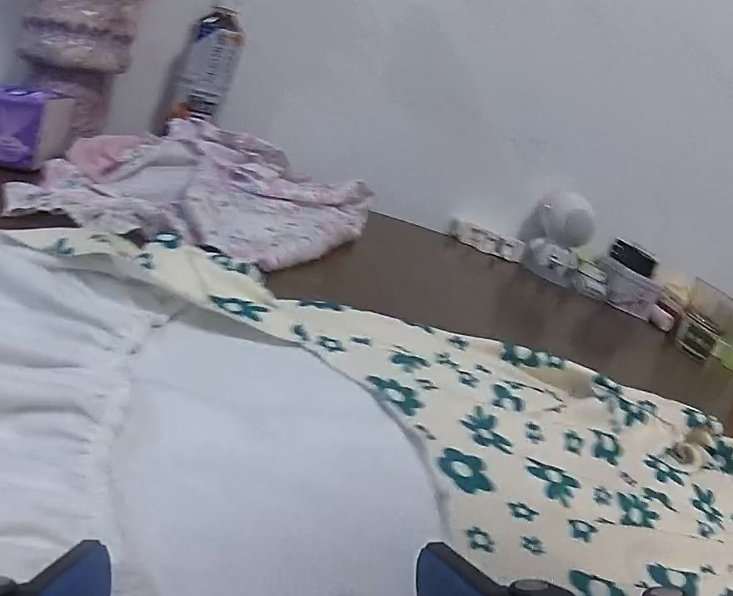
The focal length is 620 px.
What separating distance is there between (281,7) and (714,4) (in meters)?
0.695

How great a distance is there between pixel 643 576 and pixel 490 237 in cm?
64.0

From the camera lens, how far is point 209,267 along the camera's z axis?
343mm

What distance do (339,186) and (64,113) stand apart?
274mm

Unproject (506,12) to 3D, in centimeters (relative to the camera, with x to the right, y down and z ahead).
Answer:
(20.0, -39.4, 77.1)

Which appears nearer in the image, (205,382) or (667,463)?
(205,382)

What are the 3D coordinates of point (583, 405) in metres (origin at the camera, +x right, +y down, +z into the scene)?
(0.139, 0.063, 0.372)

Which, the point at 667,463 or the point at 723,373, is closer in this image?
the point at 667,463

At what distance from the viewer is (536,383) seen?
0.408 meters

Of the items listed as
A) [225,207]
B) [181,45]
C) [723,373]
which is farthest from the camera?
[723,373]

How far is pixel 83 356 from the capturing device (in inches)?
8.71

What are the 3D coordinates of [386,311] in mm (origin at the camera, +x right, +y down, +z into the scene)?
(14, 9, 446)

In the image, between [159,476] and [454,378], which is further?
[454,378]

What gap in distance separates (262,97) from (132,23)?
7.68 inches

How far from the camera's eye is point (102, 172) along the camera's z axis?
1.630 feet

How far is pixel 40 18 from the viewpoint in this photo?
0.532 metres

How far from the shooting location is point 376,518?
0.708ft

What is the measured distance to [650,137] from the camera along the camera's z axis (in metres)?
0.887

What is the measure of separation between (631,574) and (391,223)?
0.585 meters

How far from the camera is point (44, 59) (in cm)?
54.7

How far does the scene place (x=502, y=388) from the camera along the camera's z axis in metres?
0.372

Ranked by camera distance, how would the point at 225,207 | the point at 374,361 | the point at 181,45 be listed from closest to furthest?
the point at 374,361, the point at 225,207, the point at 181,45
